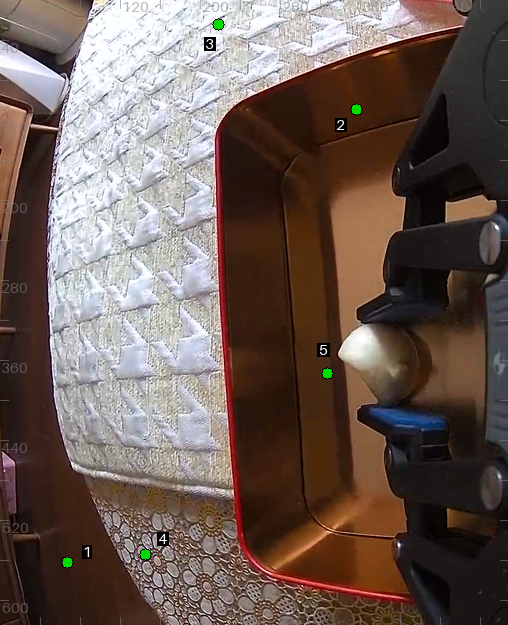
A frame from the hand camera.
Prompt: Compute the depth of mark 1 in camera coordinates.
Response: 114.1 cm

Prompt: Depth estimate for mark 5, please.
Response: 17.8 cm

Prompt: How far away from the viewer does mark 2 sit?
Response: 15.6 cm

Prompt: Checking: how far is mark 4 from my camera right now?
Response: 25.0 cm

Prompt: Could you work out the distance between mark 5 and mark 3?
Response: 26.2 cm

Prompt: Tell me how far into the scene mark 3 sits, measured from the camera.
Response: 25.7 cm

